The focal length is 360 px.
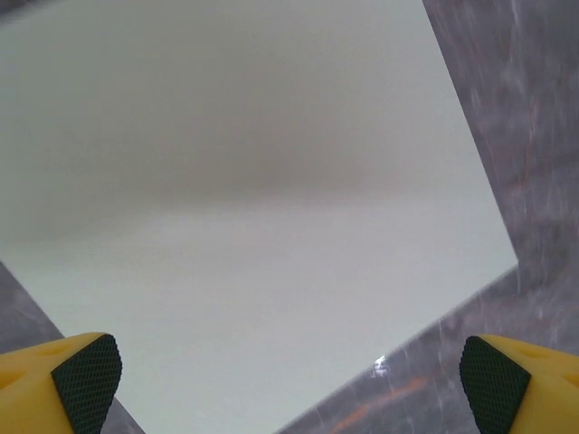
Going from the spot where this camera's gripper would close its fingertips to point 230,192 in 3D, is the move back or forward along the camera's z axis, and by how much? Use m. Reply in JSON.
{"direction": "forward", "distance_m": 0.047}

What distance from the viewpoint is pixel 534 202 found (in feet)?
0.582

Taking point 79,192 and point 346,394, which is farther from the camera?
point 346,394

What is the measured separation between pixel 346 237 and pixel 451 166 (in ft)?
0.196

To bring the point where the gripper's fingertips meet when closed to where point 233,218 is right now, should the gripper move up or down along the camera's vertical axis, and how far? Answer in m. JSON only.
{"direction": "up", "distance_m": 0.034}

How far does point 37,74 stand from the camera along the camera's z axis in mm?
118

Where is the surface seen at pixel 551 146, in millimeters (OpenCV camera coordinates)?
(132, -36, 174)

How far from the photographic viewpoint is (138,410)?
0.479 ft

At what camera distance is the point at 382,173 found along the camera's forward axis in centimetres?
15.5

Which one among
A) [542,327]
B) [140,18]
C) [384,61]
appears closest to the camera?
[140,18]

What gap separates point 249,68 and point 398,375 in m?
0.157

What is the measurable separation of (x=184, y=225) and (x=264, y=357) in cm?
6.8

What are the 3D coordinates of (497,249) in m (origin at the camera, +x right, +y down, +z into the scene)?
(0.106, 0.016, 0.176)

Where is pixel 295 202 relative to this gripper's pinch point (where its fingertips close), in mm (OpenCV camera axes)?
(3, -41, 54)

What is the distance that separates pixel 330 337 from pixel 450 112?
0.377 feet

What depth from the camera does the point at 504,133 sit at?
166 millimetres

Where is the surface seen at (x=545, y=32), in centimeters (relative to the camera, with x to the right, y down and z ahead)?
(12.0, -8.6, 16.3)

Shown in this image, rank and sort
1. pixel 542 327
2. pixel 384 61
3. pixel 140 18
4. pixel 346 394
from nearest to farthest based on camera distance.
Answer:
pixel 140 18
pixel 384 61
pixel 346 394
pixel 542 327

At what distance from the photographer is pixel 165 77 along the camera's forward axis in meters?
0.128

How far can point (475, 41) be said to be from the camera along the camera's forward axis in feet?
0.509

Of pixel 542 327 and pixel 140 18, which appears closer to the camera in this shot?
pixel 140 18

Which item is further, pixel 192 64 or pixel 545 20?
pixel 545 20

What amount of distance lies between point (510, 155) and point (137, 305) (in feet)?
0.592

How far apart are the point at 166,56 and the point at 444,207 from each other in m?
0.134

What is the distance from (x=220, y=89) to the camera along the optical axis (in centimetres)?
13.3

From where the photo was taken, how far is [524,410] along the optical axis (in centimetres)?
7.0

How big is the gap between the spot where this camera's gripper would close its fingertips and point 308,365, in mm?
76
